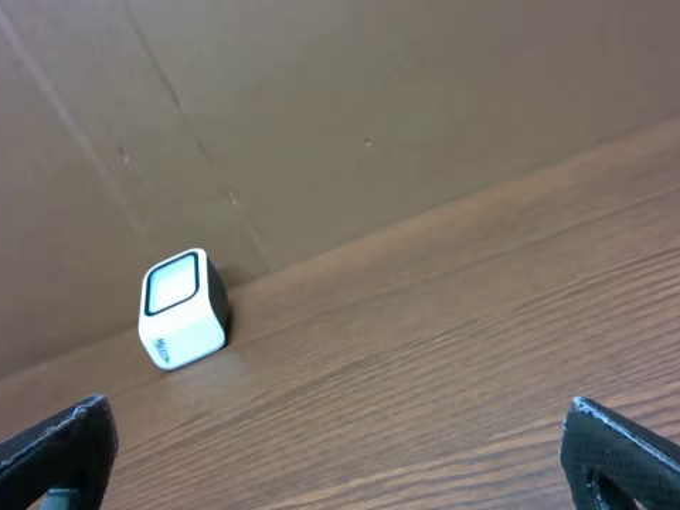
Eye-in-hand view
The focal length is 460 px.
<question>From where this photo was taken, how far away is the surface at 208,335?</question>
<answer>Approx. 51.9 centimetres.</answer>
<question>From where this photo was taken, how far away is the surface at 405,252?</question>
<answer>Approx. 55.4 centimetres.</answer>
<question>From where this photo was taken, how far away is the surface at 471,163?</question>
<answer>Approx. 60.4 centimetres.</answer>
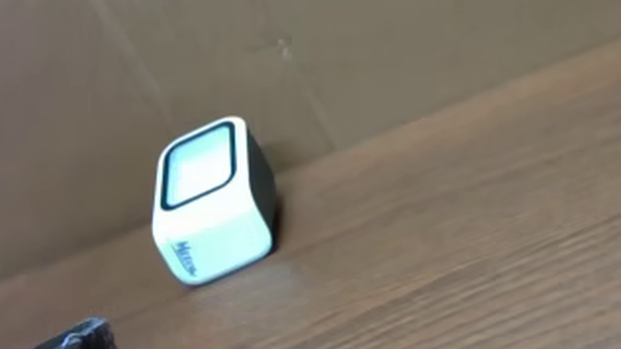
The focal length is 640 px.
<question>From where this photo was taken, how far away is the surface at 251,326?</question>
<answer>Approx. 48.1 centimetres.</answer>
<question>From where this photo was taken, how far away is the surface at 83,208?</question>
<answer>Approx. 76.7 centimetres.</answer>
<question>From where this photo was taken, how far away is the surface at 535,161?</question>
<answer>Approx. 46.6 centimetres.</answer>
